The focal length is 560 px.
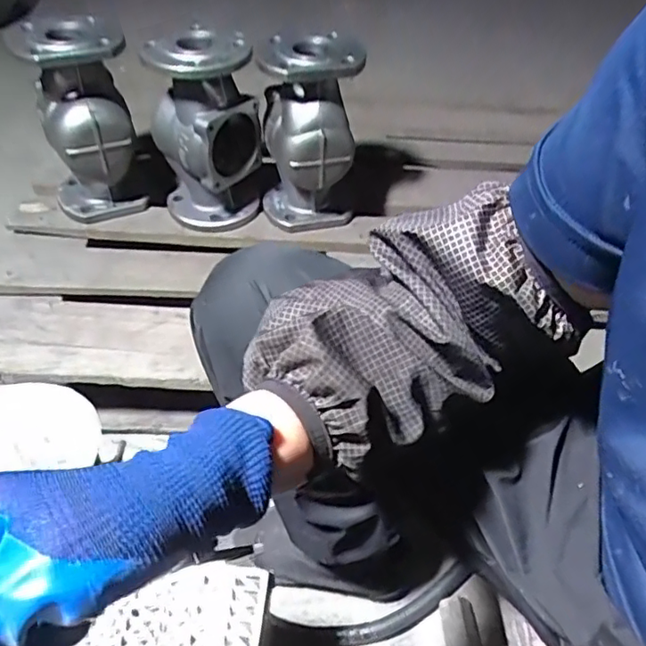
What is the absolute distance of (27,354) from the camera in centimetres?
75.3

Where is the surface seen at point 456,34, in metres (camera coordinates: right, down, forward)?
(0.291, -0.627, 1.230)

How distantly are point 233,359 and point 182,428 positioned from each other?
1.485 feet

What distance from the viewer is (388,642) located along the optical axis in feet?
2.134

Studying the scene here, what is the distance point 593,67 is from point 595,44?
4.9 centimetres

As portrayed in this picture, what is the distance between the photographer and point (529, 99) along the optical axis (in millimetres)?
1276

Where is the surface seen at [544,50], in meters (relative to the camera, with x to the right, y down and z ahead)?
(0.508, -0.624, 1.293)

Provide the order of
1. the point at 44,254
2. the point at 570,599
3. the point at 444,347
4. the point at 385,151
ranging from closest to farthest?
1. the point at 444,347
2. the point at 570,599
3. the point at 44,254
4. the point at 385,151

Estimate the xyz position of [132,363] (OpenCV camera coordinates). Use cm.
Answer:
(-25.7, 5.5, 76.2)

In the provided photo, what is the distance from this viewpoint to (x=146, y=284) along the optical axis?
33.48 inches

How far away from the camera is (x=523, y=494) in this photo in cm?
39.0

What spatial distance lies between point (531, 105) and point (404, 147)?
14.16 inches

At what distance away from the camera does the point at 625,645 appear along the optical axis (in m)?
0.299

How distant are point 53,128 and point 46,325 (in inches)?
10.73

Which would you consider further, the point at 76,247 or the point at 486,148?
the point at 486,148

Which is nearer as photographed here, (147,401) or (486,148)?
(147,401)

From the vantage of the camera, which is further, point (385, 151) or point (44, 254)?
point (385, 151)

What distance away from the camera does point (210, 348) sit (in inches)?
16.44

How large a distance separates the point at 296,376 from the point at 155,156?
88.9 cm

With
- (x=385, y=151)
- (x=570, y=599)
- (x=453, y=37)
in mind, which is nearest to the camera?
(x=570, y=599)

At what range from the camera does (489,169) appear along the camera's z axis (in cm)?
106.9

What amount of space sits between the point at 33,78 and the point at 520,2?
106.3cm

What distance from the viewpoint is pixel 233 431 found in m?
0.257
